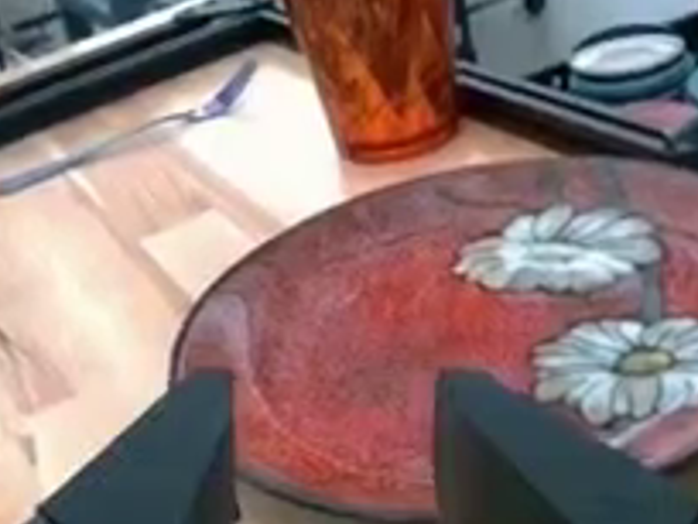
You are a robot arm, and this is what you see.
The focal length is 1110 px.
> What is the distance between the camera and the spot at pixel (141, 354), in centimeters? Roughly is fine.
It's 46 centimeters away.
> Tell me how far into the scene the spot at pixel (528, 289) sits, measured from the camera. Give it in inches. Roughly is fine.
Somewhere near 17 inches.
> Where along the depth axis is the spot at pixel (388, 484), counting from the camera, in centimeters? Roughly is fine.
It's roughly 33 centimeters from the lens.
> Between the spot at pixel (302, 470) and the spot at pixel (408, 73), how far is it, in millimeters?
Around 282 millimeters.
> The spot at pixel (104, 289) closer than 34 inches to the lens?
yes
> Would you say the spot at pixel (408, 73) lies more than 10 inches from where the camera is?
yes
